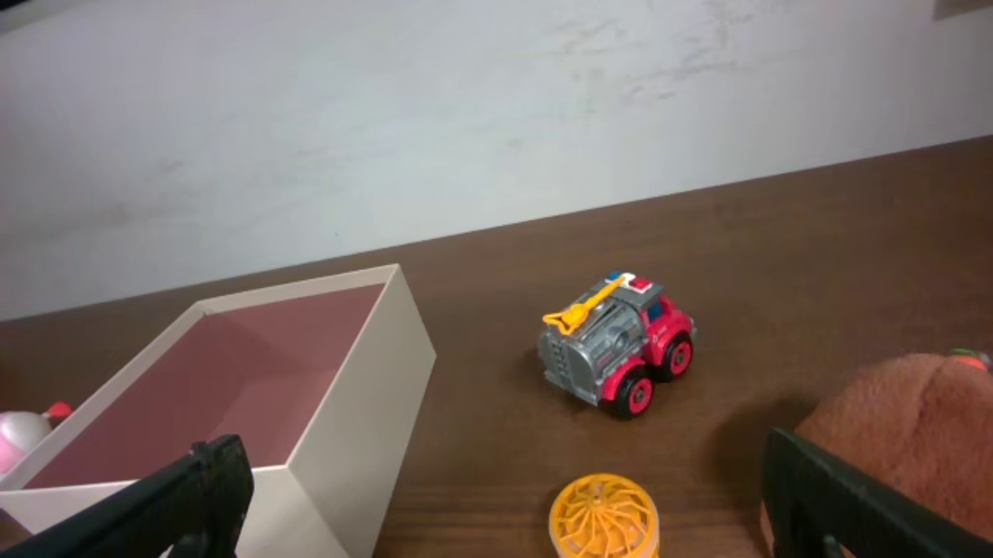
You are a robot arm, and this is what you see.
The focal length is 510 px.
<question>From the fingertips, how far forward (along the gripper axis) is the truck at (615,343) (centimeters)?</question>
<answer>18.2 cm</answer>
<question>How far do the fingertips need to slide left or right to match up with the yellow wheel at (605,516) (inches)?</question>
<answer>2.1 in to the right</answer>
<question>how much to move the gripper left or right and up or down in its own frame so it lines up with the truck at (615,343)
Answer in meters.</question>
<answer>0.071 m to the right; 0.087 m down</answer>
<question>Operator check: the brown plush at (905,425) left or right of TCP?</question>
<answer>right</answer>
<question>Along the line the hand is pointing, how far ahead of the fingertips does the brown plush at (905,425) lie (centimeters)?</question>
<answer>7.6 cm</answer>
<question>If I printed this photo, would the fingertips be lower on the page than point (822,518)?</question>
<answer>no</answer>
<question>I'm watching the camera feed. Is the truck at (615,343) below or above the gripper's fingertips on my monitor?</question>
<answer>above</answer>
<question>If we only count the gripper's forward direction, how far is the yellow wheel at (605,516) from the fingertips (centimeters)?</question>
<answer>9.8 cm</answer>
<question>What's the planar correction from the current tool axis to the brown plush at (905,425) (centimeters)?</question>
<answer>15.4 cm to the right; 5.7 cm down</answer>
